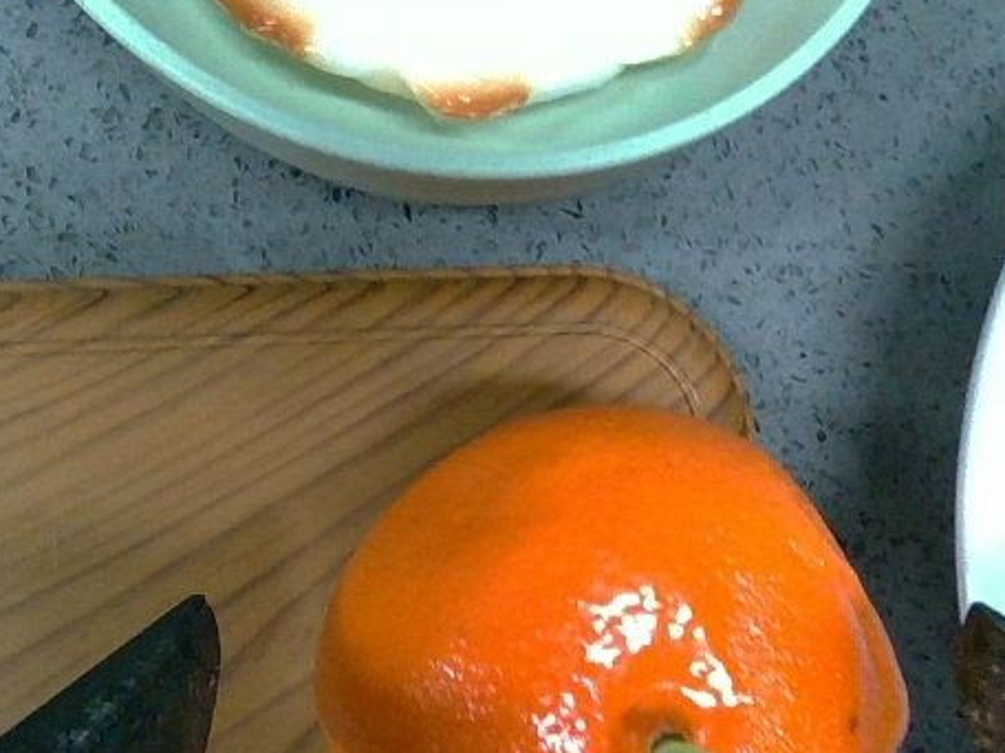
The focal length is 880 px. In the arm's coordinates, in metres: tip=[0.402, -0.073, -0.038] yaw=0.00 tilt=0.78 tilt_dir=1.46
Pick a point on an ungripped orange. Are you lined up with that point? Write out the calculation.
Ungripped orange: at (609, 692)
Where the gripper would land if lowered straight down: (585, 632)
Gap right in the picture ≈ 0.000 m
Gap up in the picture ≈ -0.007 m
Picture right, in the arm's axes = (cos(yaw), sin(yaw)) = (cos(0.00), sin(0.00)) = (1.000, 0.000)
Picture up, in the arm's axes = (-sin(yaw), cos(yaw)) = (0.000, 1.000)
Move = gap right × picture right + gap up × picture up = 0.000 × (1.000, 0.000) + (-0.007) × (0.000, 1.000) = (0.000, -0.007) m
New position = tip + move = (0.402, -0.073) + (0.000, -0.007) = (0.402, -0.080) m
Length of the move = √(0.000² + (-0.007)²) = 0.007 m
Lined up (within 0.02 m)? 0.007 < 0.02, so yes
